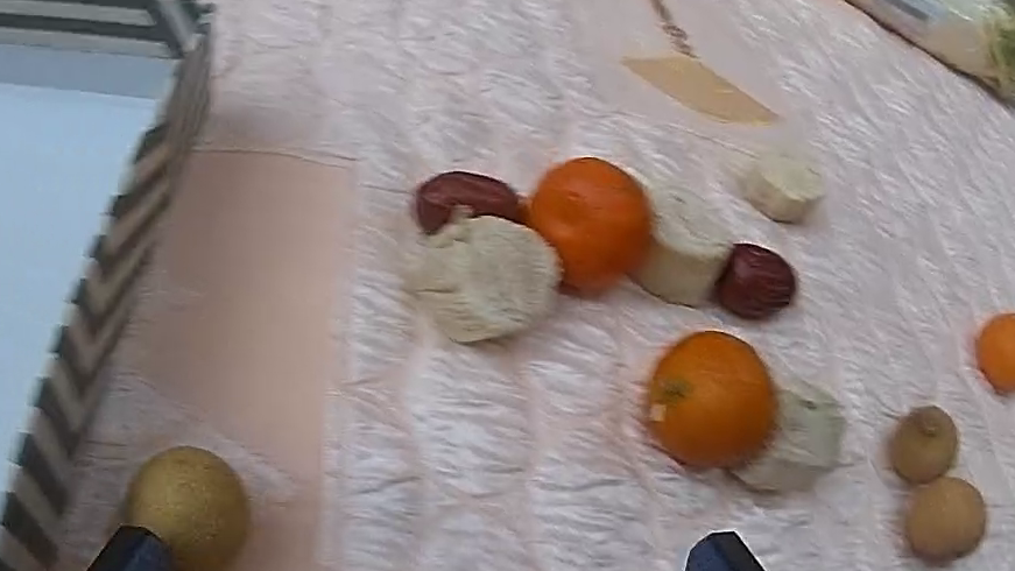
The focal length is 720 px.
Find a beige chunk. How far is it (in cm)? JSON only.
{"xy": [483, 276], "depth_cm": 16.4}
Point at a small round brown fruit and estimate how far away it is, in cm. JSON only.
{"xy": [923, 444], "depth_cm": 17.6}
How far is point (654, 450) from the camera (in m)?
0.17
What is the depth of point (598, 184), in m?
0.17
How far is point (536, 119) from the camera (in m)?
0.23
